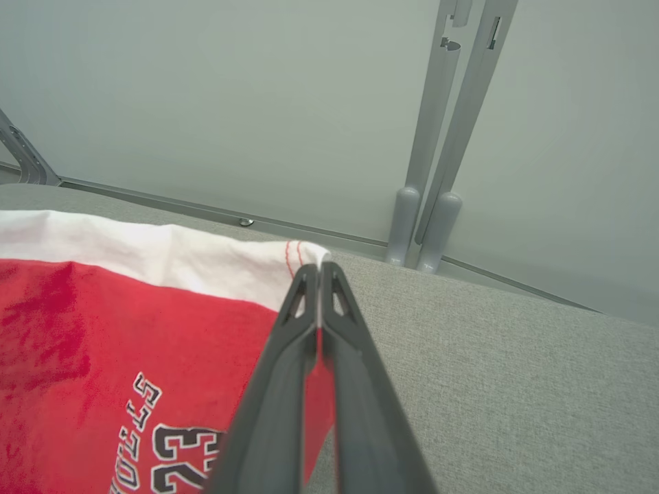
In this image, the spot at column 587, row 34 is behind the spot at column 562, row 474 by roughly 14 centimeters.
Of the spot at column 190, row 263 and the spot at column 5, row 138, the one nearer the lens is the spot at column 190, row 263.
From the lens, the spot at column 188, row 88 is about 56 centimeters away.
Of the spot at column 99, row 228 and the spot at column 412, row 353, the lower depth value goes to the spot at column 99, row 228.
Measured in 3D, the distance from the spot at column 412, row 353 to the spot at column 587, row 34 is 39 centimeters.
